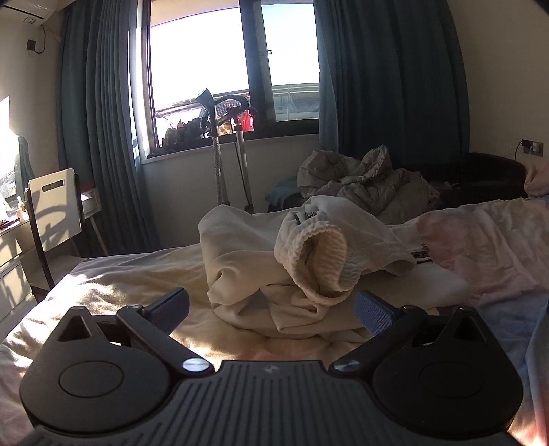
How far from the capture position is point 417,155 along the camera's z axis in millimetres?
1515

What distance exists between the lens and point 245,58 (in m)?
1.458

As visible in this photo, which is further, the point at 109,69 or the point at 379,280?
the point at 109,69

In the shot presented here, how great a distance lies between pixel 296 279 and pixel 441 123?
1.863 m

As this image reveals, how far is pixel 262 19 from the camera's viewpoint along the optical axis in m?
1.373

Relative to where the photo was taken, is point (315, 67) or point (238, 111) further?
point (315, 67)

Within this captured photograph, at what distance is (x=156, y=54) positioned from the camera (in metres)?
1.458

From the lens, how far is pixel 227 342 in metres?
0.293

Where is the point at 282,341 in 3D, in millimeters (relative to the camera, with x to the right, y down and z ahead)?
(14, 141, 302)

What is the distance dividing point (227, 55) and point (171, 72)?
0.431 meters

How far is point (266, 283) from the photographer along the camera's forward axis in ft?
1.099

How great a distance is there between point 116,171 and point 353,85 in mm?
1609

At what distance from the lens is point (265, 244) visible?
1.207 ft

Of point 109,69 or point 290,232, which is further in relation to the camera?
point 109,69

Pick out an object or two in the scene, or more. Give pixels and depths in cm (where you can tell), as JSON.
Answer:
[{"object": "garment steamer", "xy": [219, 151]}, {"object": "cream-white garment", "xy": [260, 260], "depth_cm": 33.6}, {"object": "chair", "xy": [55, 209], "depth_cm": 89.8}]

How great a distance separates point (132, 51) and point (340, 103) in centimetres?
145.2

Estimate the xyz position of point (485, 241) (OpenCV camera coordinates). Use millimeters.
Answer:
(503, 28, 448)

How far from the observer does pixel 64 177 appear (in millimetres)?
939
